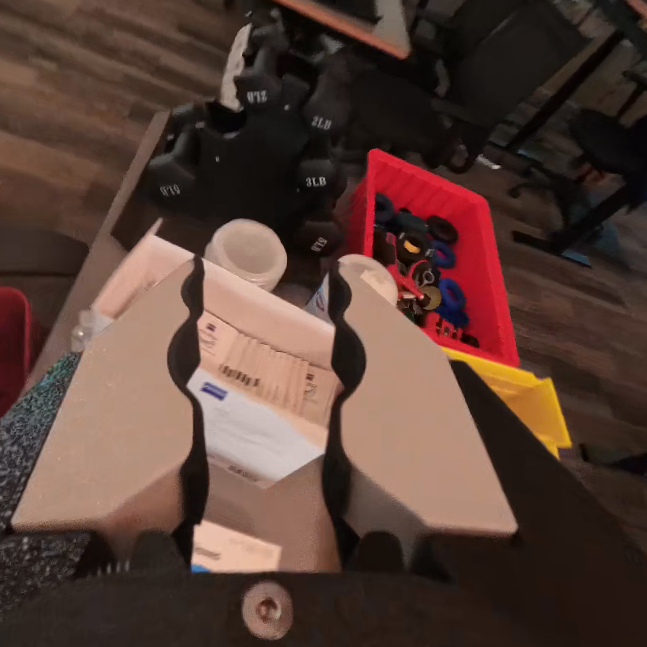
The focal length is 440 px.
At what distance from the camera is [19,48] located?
70.46 inches

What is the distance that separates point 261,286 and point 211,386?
4.81 inches

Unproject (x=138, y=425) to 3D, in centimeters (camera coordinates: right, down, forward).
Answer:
(-3.3, 1.8, 7.4)

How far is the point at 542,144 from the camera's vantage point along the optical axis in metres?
3.680

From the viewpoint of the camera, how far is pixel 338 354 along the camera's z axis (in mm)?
114

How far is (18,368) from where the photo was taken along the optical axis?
2.243 ft

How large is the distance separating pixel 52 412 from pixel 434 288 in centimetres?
77.3

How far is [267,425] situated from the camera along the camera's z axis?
0.397 meters

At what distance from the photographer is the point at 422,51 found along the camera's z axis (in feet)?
7.253

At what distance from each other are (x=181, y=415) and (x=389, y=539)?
0.040 m

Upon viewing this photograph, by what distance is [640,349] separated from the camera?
2677 millimetres

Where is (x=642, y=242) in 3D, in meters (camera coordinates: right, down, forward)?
(2.277, -0.601, 3.475)

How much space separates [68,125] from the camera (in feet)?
5.548

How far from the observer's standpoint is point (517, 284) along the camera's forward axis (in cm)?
250.4

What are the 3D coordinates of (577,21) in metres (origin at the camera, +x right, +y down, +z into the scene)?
(2.230, -2.720, 4.124)
